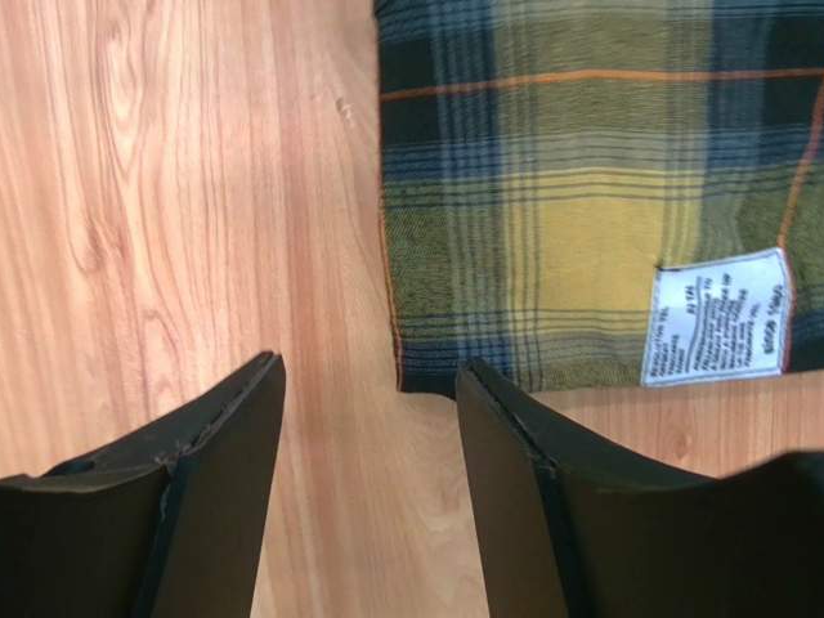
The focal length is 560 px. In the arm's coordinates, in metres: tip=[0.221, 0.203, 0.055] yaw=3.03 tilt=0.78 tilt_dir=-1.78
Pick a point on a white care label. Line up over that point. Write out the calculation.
White care label: pixel (717, 318)
Where the gripper would land: (357, 342)
Gap right in the image ~ 0.113 m
Gap up in the image ~ 0.011 m
Image right, in the arm's axes = (cos(yaw), sin(yaw)) = (cos(3.03), sin(3.03)) = (-0.994, 0.111)
Image up, in the arm's axes = (-sin(yaw), cos(yaw)) = (-0.111, -0.994)
Move = gap right * image right + gap up * image up = 0.113 * (-0.994, 0.111) + 0.011 * (-0.111, -0.994) = (-0.114, 0.002) m
New position = tip + move = (0.221, 0.203) + (-0.114, 0.002) = (0.107, 0.205) m
Distance to move = sqrt((-0.114)**2 + 0.002**2) = 0.114 m
Lined up to begin with (within 0.02 m)? 0.114 >= 0.02, so no
